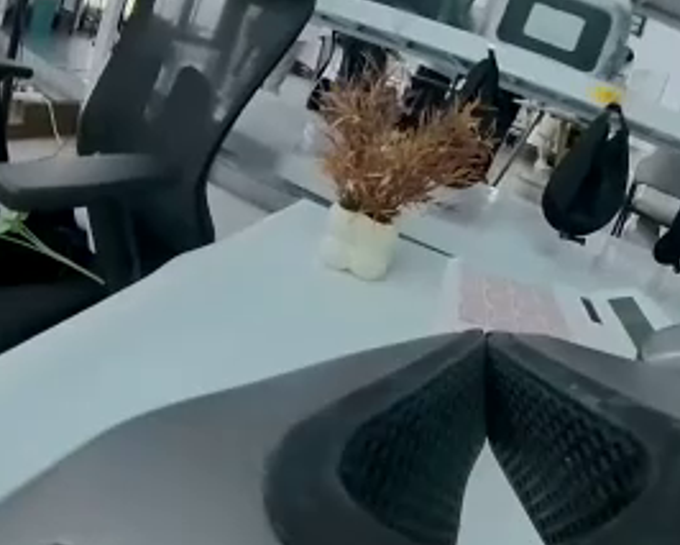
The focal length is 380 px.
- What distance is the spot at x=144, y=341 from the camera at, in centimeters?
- about 33.8 cm
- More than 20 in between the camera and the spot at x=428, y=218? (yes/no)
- yes
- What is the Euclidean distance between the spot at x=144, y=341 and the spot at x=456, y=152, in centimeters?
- about 38.9 cm
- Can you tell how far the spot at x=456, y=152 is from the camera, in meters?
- about 0.457 m
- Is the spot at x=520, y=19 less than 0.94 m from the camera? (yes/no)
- yes
